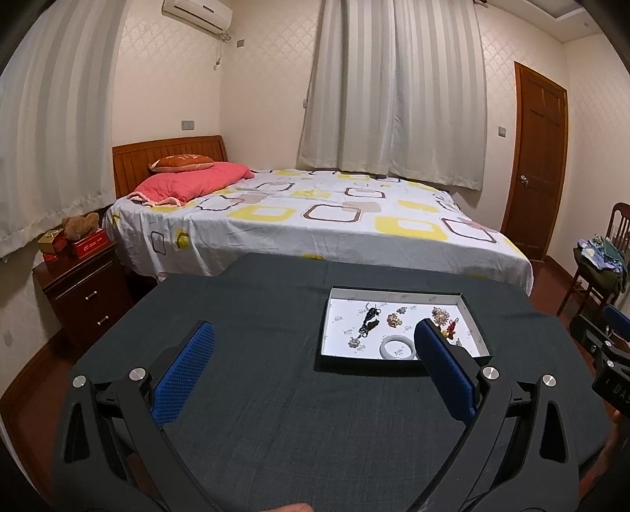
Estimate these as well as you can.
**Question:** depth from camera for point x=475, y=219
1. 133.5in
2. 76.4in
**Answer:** 2

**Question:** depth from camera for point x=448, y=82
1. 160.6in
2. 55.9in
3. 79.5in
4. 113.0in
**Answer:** 2

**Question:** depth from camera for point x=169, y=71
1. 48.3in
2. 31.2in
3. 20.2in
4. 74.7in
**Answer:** 1

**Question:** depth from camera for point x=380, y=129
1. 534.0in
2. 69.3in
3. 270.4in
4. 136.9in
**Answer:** 2

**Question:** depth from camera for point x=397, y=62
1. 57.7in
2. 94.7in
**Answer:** 1

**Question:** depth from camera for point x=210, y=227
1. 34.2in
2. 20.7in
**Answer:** 1

